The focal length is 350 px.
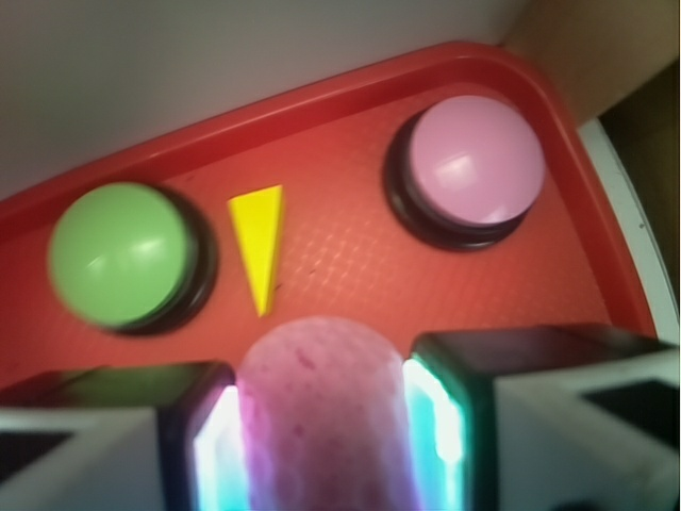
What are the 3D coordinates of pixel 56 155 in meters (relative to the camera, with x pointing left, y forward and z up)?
(0.147, 0.183, 0.058)

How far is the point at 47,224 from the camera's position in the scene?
20.0 centimetres

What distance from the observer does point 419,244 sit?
204 millimetres

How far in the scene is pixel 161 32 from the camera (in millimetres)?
141

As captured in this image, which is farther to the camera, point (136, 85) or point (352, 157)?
point (352, 157)

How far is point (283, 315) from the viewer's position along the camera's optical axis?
196 millimetres

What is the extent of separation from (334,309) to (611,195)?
0.647 ft

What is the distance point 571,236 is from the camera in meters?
0.21

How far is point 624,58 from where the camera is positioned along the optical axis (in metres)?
0.15

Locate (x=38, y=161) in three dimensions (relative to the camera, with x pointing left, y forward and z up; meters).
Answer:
(0.157, 0.181, 0.055)

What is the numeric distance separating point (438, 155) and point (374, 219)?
5.1 cm

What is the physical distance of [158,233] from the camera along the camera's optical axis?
173 mm

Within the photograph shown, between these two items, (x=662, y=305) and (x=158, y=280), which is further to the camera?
(x=662, y=305)

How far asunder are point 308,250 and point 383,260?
44 mm

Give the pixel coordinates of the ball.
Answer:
(319, 410)

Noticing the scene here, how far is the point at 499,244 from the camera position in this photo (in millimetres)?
206

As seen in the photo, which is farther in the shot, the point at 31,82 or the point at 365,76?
the point at 365,76

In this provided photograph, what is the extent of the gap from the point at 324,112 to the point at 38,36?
0.461ft
